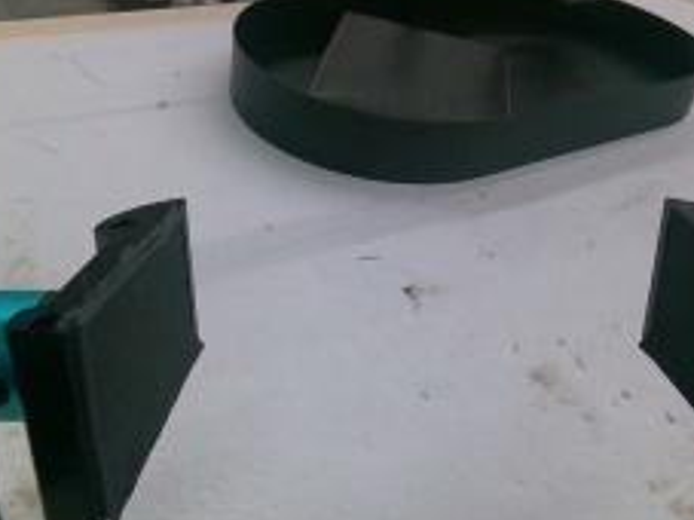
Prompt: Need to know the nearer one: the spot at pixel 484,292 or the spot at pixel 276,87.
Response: the spot at pixel 484,292

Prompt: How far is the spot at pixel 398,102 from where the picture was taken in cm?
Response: 32.0 cm

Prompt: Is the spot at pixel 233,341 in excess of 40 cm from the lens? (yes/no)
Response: no

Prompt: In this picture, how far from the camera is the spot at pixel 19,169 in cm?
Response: 25.1 cm

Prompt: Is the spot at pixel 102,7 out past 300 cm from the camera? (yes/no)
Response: no

